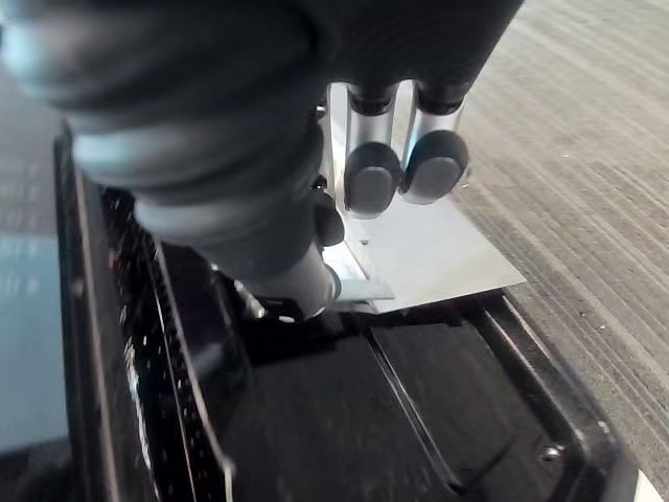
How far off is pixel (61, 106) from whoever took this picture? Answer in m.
0.046
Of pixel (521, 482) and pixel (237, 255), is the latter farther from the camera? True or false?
False.
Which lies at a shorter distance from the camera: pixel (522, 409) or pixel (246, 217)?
pixel (246, 217)
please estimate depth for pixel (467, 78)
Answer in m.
0.070
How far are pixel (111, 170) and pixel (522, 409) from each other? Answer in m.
0.205
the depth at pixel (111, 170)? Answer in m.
0.052
